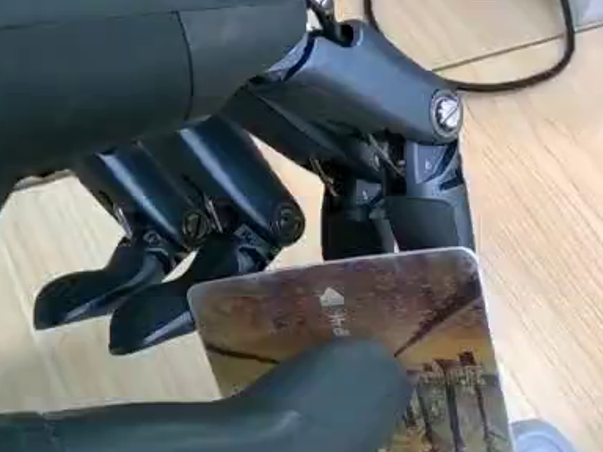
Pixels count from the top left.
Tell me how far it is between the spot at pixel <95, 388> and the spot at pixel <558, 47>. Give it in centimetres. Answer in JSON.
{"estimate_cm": 25}
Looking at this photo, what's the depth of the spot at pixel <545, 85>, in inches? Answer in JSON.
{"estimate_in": 12}
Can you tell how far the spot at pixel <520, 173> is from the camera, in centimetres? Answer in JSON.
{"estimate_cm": 27}
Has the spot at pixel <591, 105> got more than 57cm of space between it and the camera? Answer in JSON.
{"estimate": false}
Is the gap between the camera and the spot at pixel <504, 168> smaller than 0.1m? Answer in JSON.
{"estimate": false}
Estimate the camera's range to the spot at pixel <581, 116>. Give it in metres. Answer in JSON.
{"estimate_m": 0.29}
